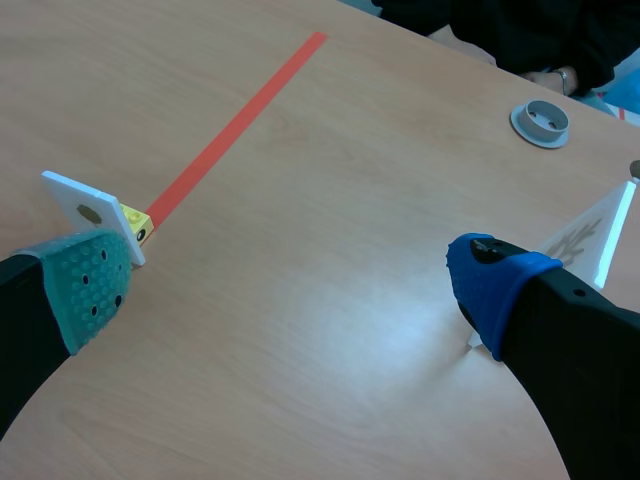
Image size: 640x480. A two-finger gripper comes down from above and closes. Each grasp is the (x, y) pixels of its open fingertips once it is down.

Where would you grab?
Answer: [[507, 104], [566, 142]]

